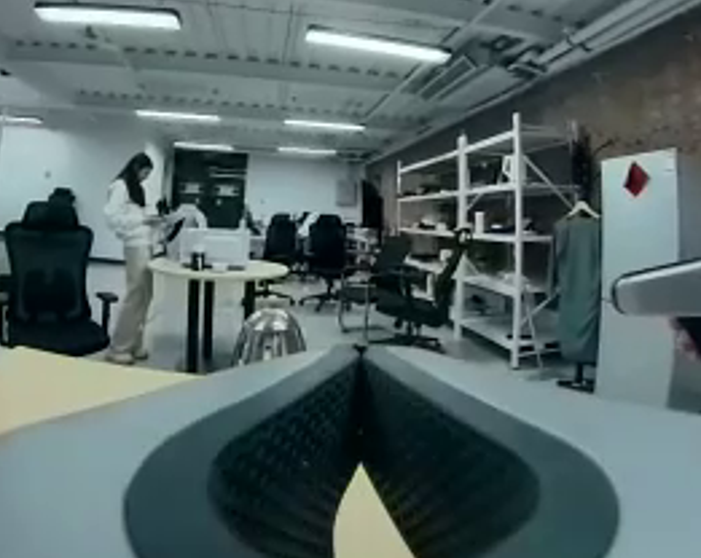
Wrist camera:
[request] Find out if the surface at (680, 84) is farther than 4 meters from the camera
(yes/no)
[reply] no
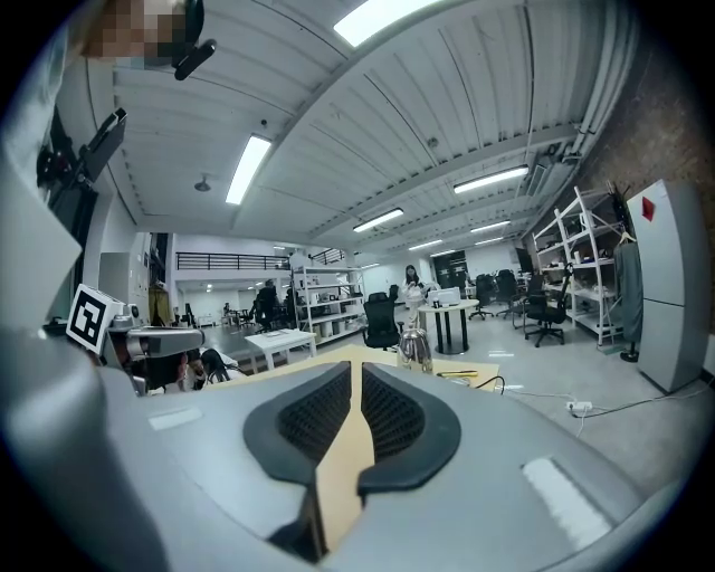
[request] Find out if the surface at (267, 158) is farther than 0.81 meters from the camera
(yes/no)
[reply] yes
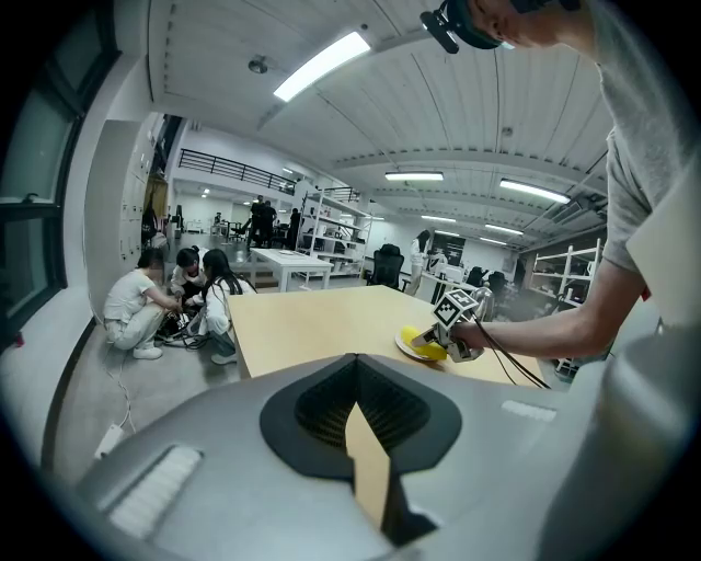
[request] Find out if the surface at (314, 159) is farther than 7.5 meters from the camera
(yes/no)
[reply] no
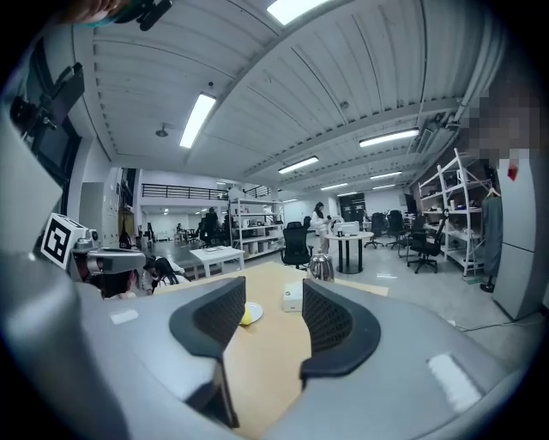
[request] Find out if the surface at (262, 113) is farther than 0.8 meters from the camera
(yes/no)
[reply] yes
